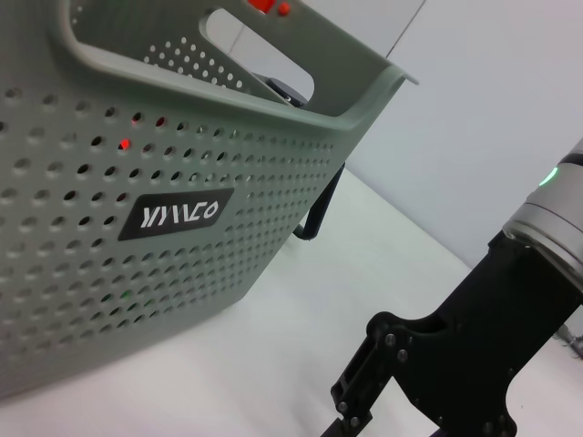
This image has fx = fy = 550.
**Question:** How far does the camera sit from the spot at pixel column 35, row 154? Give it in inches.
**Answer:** 6.1 in.

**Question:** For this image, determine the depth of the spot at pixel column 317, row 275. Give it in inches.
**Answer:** 20.5 in.

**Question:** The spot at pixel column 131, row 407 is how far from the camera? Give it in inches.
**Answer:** 10.6 in.

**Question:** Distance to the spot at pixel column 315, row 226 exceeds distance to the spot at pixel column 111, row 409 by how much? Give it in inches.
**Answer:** 9.9 in.

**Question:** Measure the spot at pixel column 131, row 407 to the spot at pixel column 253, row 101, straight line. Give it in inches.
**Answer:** 6.4 in.

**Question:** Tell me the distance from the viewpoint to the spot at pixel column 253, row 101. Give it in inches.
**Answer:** 8.0 in.

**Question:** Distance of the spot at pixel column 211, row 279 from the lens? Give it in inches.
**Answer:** 11.8 in.

